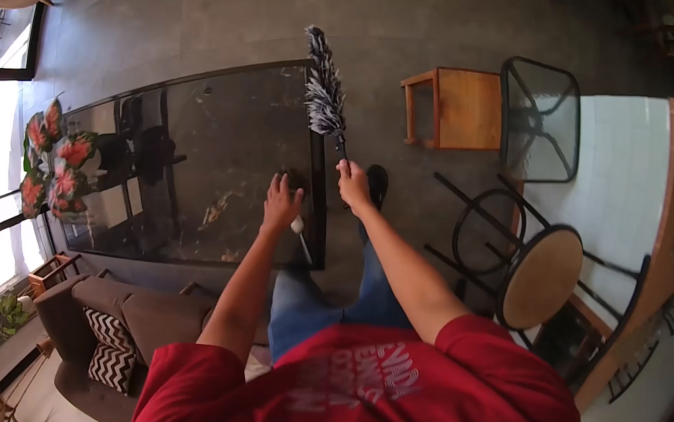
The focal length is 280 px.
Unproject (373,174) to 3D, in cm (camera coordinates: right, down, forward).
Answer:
(16.7, -16.3, 125.1)

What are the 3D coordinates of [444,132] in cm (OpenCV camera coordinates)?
(35.3, -24.5, 83.8)

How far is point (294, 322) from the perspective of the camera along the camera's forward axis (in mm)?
645

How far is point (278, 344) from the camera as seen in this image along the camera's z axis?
598 mm

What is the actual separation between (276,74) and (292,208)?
0.378 m

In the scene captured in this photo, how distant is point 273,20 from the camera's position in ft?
3.569

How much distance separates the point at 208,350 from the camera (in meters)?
0.307

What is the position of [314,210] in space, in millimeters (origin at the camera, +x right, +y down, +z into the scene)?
(-67, -1, 849)

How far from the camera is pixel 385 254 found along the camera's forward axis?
0.525 metres

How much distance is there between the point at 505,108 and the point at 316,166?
2.160ft

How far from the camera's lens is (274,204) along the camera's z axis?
674 mm

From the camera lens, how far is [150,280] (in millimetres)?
1417

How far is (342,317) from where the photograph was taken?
62.9cm

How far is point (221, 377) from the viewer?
0.898ft
